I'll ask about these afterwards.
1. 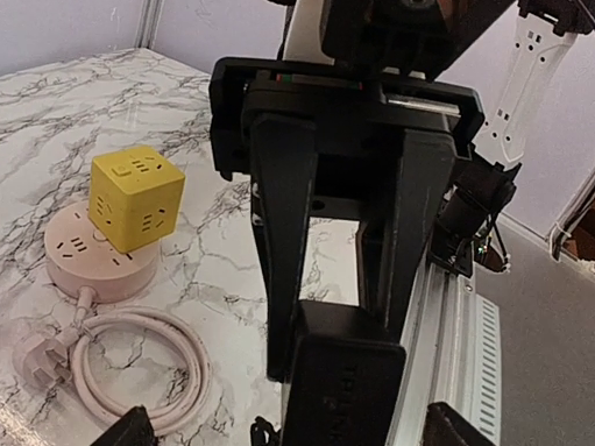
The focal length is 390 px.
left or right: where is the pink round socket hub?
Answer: Left
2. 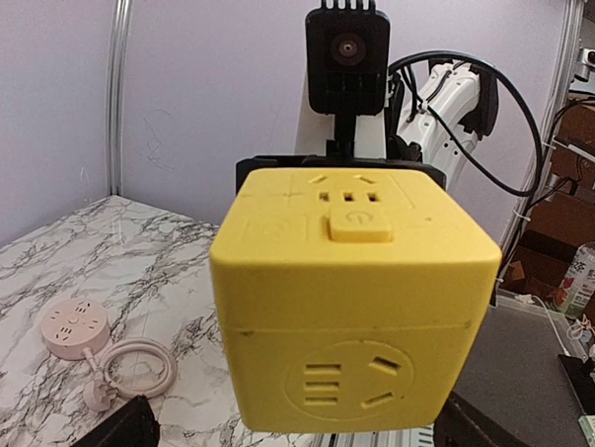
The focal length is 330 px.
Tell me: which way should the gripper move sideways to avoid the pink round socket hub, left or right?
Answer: Right
